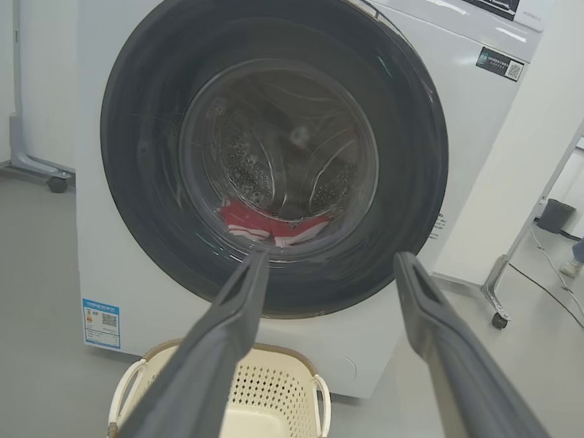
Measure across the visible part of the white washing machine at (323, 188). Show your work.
Actual size ≈ 59.9 cm
Opposite edges: (76, 188), (470, 188)
Apparent size = 470 − 76 = 394 px
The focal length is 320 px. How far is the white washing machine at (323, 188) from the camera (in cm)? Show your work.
Depth = focal length × actual size / apparent size = 320 × 59.9 / 394 = 48.6 cm
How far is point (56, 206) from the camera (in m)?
1.01
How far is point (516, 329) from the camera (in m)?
1.23
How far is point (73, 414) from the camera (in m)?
0.50
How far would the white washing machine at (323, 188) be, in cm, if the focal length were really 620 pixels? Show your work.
Depth = focal length × actual size / apparent size = 620 × 59.9 / 394 = 94.3 cm
